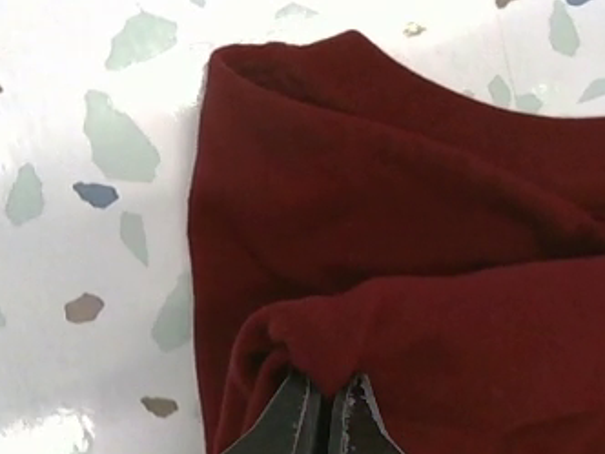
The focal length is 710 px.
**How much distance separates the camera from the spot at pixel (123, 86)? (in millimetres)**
196 mm.

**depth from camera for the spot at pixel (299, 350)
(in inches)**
5.8 in.

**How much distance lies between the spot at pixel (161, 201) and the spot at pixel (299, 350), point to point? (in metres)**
0.074 m.

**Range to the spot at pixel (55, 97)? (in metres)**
0.193 m.

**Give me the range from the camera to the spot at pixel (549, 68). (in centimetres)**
21.8 cm.

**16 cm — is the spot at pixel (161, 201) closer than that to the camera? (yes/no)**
No.

